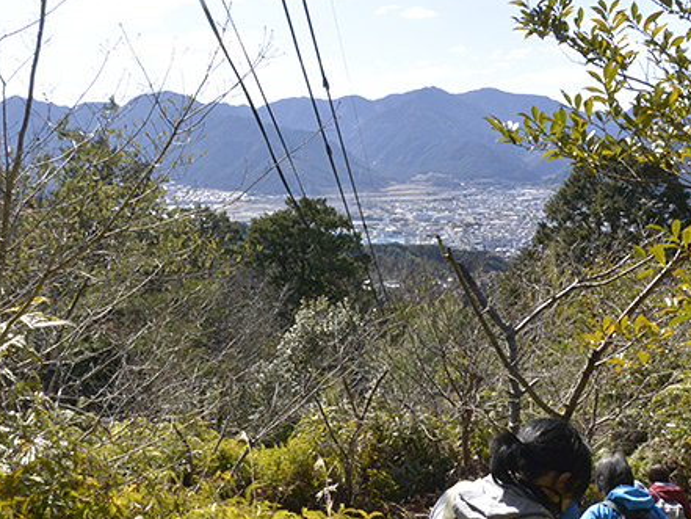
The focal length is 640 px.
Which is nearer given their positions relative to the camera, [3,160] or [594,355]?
[594,355]

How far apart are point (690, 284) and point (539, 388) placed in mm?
5902

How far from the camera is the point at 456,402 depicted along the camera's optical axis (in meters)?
7.50

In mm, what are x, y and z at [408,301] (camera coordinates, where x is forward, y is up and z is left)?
(10318, -675, -1008)

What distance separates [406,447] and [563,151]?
21.1 feet

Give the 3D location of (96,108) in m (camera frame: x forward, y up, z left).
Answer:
(4.33, 1.01, 1.67)

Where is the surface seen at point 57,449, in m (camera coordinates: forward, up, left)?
(2.85, -0.82, 1.25)

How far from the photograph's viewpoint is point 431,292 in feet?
36.1

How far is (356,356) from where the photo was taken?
8870mm

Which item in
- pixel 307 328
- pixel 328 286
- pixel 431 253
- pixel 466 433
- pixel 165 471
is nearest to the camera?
pixel 165 471

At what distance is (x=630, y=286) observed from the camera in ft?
25.9

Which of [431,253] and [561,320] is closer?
[561,320]

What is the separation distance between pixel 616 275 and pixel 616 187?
18.5 metres

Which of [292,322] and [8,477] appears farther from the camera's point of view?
[292,322]

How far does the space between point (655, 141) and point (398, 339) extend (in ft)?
27.0

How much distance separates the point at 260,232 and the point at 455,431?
48.9 feet

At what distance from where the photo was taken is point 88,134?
3.93 meters

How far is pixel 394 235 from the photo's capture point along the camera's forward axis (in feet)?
81.2

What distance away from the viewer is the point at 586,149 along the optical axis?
7.11 ft

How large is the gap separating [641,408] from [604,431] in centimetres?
63

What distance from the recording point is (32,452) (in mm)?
2826

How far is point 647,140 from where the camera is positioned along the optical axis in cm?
213

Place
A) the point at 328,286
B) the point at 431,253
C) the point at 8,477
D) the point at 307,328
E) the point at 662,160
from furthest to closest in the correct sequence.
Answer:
1. the point at 431,253
2. the point at 328,286
3. the point at 307,328
4. the point at 8,477
5. the point at 662,160
